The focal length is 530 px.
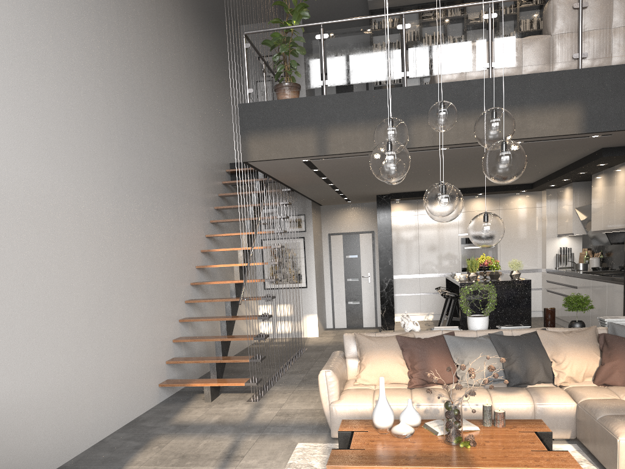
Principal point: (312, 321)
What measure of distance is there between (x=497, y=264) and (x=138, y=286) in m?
4.59

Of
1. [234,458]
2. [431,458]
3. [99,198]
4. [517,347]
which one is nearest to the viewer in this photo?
[431,458]

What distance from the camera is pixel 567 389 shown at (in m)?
4.57

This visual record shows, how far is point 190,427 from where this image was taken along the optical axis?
5269mm

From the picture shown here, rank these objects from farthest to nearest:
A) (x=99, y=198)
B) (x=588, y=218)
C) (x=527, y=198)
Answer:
(x=527, y=198) > (x=588, y=218) > (x=99, y=198)

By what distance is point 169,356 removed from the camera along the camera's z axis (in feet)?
21.5

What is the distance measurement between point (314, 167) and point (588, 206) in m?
4.35

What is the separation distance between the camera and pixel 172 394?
21.6 ft

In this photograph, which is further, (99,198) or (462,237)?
(462,237)

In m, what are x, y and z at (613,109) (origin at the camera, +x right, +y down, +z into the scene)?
(2.87, -2.02, 5.10)

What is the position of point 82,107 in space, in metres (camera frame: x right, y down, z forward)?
(-2.11, -1.95, 4.89)

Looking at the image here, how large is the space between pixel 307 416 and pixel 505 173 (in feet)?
10.6

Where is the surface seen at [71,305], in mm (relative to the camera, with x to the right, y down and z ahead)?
(-2091, -143, 4639)

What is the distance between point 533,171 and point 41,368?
273 inches

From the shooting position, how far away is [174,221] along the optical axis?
6809 mm

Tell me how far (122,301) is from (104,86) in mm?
2129

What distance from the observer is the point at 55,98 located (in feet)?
14.8

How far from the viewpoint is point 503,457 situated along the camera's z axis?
3.20 meters

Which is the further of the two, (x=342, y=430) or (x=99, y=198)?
(x=99, y=198)

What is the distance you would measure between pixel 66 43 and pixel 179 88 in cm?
253

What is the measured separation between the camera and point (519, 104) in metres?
5.22

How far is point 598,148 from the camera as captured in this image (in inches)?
238
